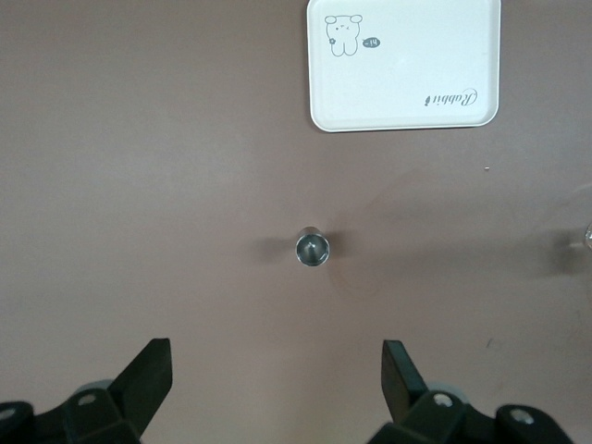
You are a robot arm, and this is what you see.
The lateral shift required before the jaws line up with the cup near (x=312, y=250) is 2.8 cm right.
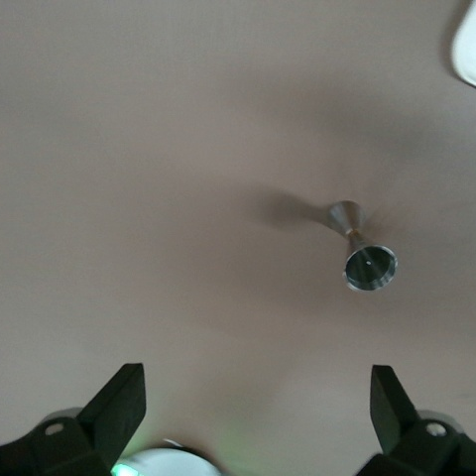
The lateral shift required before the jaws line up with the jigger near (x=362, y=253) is 8.1 cm right.
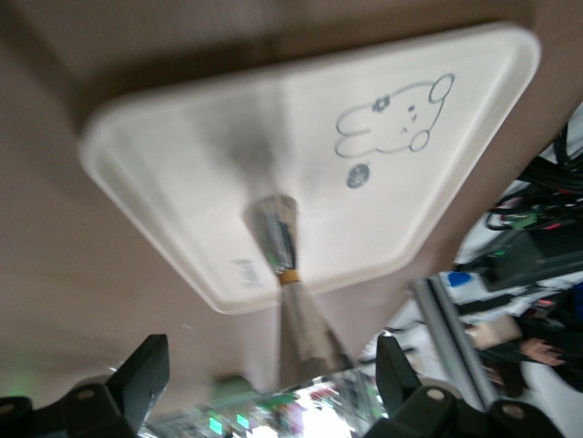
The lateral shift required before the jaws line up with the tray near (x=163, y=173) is 6.1 cm left.
